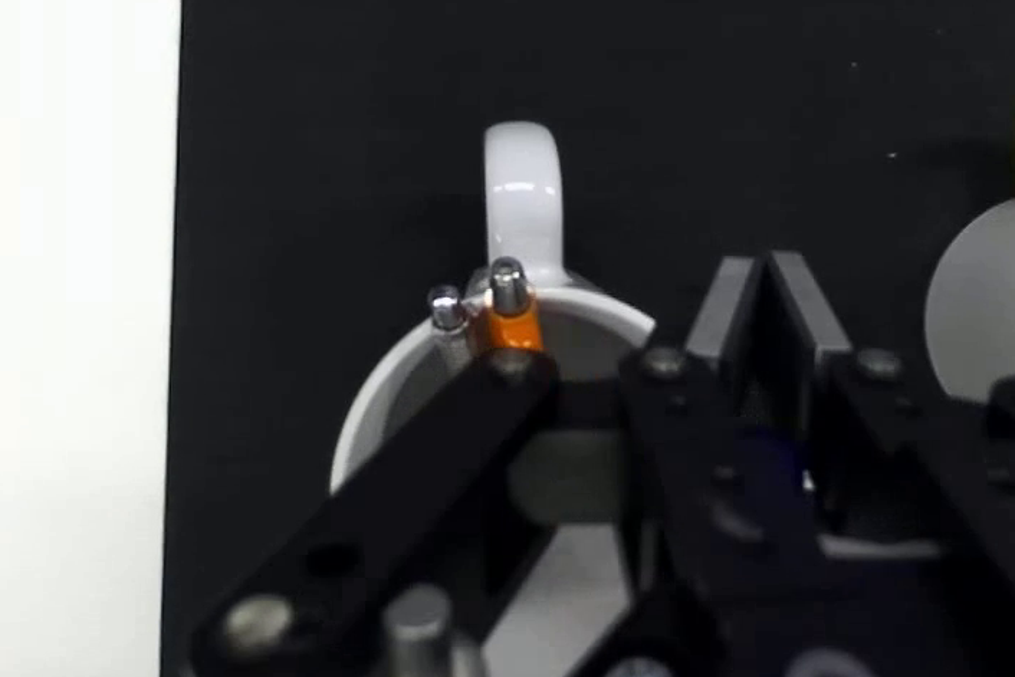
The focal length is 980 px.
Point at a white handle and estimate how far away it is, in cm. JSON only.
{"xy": [524, 210], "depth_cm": 22.1}
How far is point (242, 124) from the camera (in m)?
0.300
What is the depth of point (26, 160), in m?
0.296
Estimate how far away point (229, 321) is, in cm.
30.0
